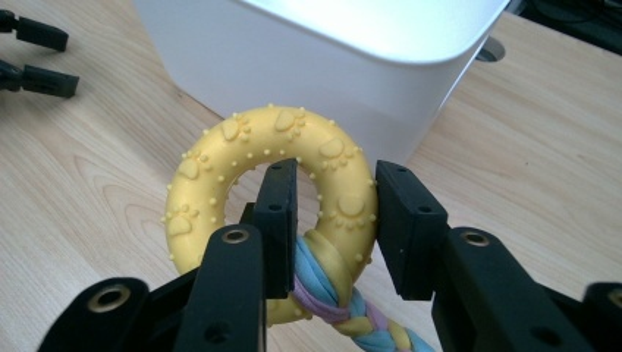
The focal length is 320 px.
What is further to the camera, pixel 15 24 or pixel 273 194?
pixel 15 24

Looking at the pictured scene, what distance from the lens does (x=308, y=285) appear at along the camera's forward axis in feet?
0.277

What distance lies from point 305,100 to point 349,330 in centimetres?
13.9

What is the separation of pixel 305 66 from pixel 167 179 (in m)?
0.168

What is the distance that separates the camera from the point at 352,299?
0.090m

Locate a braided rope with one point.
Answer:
[345, 301]

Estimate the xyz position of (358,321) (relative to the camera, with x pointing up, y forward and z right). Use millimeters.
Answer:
(-40, 87, 13)

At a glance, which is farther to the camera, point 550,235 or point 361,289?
point 550,235

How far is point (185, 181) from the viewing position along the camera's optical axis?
102 mm

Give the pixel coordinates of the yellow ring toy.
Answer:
[272, 157]

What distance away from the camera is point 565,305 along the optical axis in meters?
0.061

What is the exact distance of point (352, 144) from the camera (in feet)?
0.332

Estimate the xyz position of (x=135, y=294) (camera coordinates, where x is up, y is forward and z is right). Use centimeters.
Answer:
(-2.2, 5.8, -3.2)

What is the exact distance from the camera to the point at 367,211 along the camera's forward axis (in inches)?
3.69

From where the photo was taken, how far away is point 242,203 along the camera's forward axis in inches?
10.24

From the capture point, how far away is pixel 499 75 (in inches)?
13.45

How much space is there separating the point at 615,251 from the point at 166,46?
0.387 m

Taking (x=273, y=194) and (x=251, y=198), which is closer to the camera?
(x=273, y=194)

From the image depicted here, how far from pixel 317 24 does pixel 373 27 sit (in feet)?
0.082
